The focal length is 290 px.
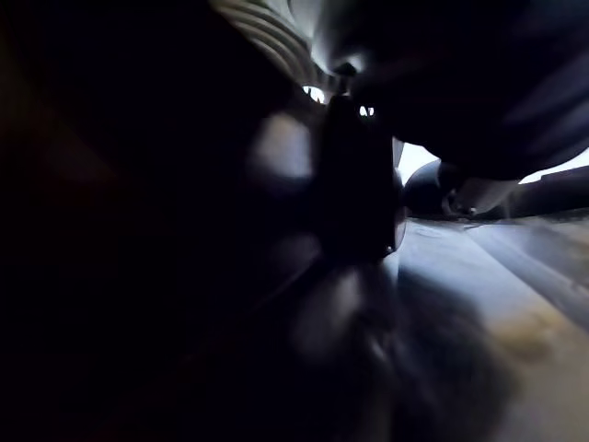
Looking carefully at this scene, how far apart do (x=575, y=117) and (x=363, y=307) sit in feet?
0.22

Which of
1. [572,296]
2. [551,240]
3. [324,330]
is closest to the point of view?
[324,330]

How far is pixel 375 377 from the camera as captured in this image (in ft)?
0.21

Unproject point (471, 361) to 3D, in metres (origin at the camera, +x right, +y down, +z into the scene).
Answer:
(0.041, 0.030, 0.069)

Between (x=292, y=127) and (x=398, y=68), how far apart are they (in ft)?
0.09

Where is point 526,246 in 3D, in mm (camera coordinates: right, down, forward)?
(95, 4, 121)

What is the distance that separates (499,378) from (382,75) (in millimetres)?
74

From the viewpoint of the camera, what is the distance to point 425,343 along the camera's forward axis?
74 millimetres

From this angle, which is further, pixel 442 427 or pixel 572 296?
pixel 572 296

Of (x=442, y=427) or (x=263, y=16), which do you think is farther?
(x=263, y=16)

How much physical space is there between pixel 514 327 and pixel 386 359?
3.9cm

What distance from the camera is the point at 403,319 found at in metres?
0.08

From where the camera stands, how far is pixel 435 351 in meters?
0.07

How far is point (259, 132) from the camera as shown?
61 millimetres

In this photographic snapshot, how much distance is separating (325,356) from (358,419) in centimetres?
1.3

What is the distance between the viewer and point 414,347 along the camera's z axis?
0.240 ft

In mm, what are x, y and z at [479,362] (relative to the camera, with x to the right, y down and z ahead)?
(43, 30, 69)

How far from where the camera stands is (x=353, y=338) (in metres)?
0.07

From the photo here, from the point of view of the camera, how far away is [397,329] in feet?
0.26

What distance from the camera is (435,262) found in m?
0.11

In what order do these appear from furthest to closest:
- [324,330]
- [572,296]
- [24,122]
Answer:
[572,296]
[324,330]
[24,122]

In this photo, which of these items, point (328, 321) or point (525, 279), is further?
point (525, 279)

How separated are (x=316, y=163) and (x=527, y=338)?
0.07m
